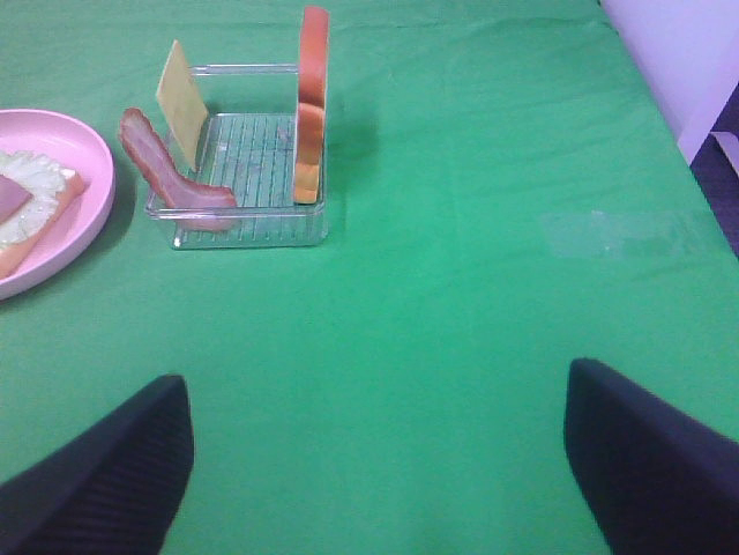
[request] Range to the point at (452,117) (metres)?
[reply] It's roughly 0.556 m from the lens.
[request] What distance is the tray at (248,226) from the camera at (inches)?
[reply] Roughly 17.5 in.
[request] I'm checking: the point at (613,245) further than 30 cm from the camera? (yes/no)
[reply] Yes.
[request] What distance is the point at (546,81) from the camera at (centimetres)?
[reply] Roughly 59.5 cm from the viewpoint.
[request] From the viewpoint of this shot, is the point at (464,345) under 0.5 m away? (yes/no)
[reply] Yes.
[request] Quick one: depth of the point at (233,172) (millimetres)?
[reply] Roughly 504 mm from the viewpoint.
